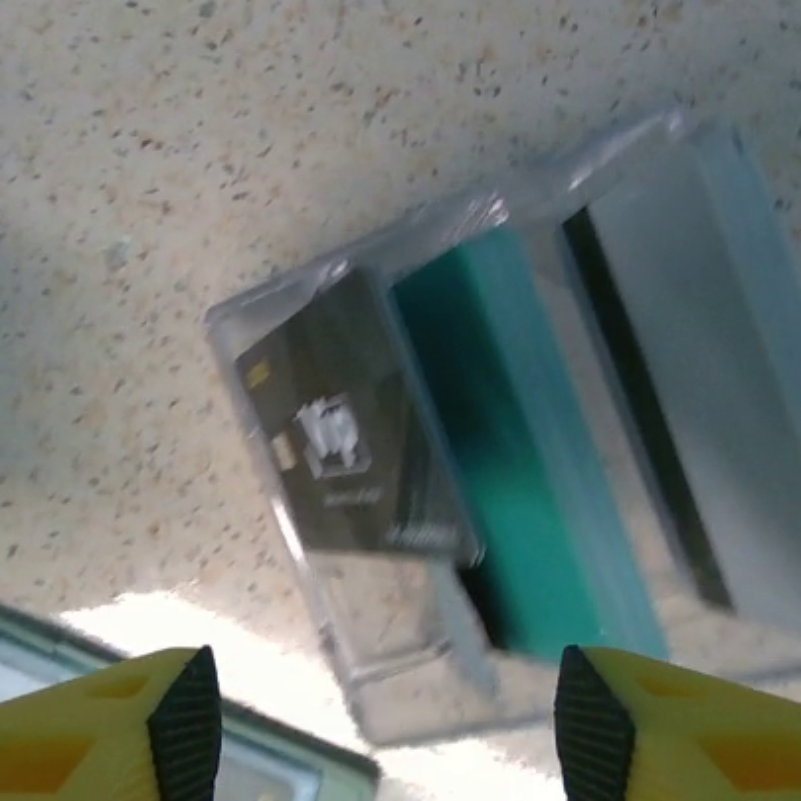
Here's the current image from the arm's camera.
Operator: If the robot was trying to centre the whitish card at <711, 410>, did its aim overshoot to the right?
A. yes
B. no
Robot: B
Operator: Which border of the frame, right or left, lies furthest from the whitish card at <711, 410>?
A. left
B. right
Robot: A
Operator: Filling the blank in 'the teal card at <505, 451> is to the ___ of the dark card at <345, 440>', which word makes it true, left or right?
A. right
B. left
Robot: A
